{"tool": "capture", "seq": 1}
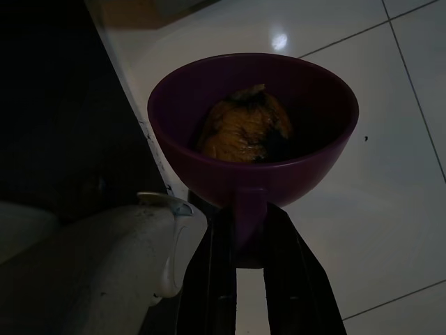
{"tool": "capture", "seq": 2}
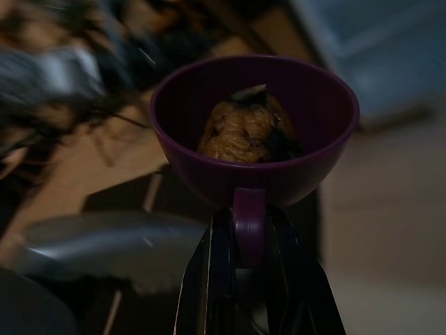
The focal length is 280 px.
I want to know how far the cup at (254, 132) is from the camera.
12.8 cm
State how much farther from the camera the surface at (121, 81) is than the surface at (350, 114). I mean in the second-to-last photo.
45.8 cm
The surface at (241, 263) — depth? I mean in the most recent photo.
8.8 cm
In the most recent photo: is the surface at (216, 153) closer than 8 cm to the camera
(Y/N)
N
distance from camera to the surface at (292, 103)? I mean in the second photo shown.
15.2 cm
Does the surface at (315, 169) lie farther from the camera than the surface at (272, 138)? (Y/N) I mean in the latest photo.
N
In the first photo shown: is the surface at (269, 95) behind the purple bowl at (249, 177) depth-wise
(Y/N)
Y
